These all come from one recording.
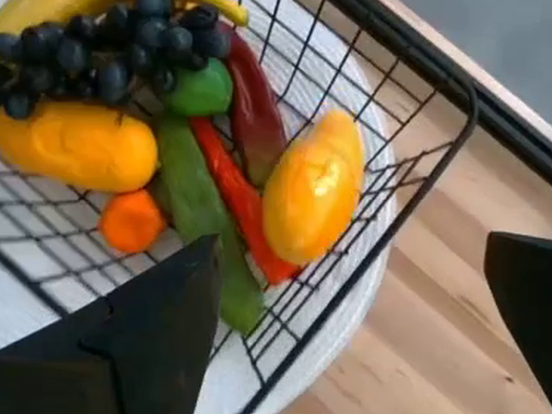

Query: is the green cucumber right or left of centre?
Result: left
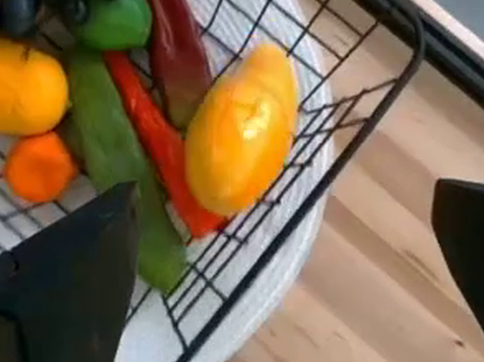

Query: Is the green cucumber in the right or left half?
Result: left
